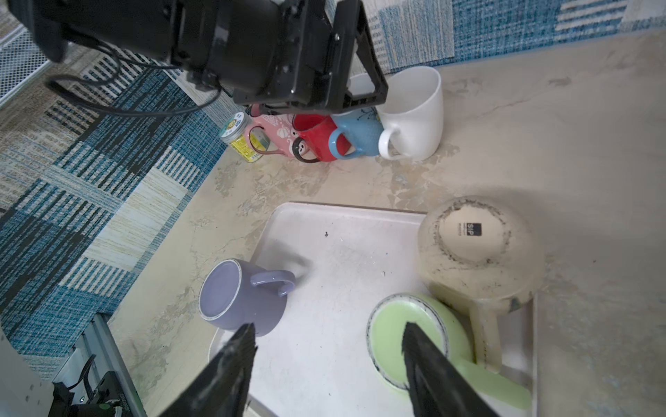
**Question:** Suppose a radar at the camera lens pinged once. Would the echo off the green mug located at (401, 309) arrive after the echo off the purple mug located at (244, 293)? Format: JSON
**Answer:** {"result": "no"}

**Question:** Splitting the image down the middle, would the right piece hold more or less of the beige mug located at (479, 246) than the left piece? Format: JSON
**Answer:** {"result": "more"}

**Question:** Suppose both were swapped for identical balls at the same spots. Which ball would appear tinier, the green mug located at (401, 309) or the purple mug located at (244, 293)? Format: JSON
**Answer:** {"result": "the purple mug"}

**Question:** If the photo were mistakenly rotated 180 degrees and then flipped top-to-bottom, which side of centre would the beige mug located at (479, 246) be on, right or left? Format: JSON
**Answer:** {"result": "left"}

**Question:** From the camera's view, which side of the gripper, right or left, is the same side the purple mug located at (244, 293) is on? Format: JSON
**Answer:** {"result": "left"}

